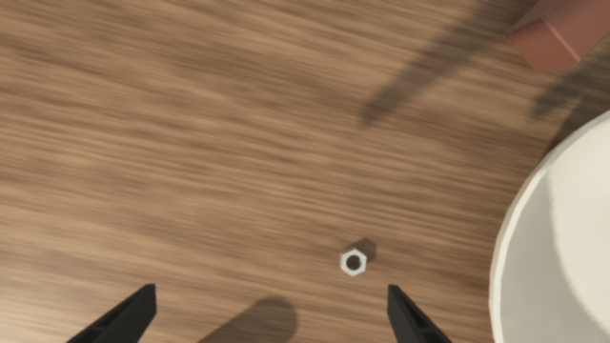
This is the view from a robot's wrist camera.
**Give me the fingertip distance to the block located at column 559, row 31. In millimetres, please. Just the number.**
178

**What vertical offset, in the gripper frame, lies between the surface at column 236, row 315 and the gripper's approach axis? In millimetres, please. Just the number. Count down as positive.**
+49

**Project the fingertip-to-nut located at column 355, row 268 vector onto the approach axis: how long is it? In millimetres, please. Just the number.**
82

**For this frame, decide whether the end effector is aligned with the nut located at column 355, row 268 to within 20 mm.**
No

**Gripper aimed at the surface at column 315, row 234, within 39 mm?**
Yes

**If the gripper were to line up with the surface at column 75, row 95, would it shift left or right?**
left

